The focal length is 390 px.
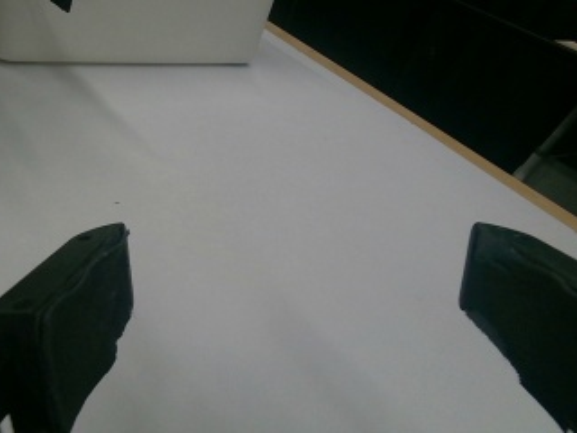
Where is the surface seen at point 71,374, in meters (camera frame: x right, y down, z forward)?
(-0.038, 0.027, 0.065)

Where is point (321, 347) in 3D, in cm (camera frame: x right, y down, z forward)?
(1.6, 6.5, 19.7)

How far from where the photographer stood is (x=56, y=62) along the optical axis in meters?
0.31

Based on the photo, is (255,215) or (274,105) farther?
(274,105)

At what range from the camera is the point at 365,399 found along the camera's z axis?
184 mm

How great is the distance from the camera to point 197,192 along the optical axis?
25.4 cm

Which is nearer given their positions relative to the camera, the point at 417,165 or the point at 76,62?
the point at 76,62

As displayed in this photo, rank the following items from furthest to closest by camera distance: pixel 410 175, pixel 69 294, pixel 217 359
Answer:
pixel 410 175 → pixel 217 359 → pixel 69 294

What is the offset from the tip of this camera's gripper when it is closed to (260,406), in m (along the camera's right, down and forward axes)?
(-0.013, 0.074, 0.051)

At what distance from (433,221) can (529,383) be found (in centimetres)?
25.6

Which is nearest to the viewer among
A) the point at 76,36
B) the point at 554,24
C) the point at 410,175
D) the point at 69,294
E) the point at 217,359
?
the point at 69,294

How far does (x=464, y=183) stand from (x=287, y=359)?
295 millimetres

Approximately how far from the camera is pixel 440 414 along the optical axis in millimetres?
192

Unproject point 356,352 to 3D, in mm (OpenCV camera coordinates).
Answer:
(34, 69, 202)

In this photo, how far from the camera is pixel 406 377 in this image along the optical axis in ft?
0.66

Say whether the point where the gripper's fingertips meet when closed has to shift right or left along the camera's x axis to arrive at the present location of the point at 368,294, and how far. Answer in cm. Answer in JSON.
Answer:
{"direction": "right", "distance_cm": 4.6}

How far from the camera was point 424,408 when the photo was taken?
0.626 feet

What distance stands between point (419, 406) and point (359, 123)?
305mm

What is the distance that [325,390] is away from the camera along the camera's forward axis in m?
0.18

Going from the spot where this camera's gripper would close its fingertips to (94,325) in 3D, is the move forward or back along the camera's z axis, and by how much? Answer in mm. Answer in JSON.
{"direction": "back", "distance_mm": 40}

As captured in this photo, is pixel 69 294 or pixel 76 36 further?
pixel 76 36

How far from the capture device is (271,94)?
0.41m

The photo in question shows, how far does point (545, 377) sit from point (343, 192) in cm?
24.2

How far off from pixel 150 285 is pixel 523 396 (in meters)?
0.20

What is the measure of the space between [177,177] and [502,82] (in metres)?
1.66

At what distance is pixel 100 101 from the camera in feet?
0.96

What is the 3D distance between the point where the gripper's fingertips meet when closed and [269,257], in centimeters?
12.1
